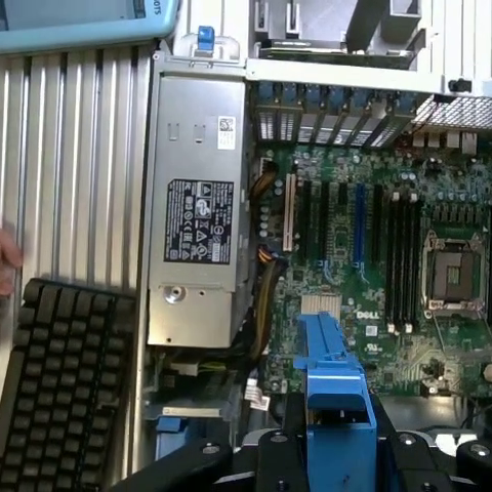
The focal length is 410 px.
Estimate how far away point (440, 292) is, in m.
0.470
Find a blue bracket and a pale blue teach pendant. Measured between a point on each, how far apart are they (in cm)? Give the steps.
Blue bracket: at (340, 427), depth ≈ 10.3 cm
Pale blue teach pendant: at (10, 26), depth ≈ 44.1 cm
Difference in the image plane ≈ 44.2 cm
Depth difference = 44.1 − 10.3 = 33.8 cm
Straight-line distance = √(difference in the image plane² + depth difference²) = √(44.2² + 33.8²) = 55.6 cm
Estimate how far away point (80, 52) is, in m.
0.472
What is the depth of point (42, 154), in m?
0.467
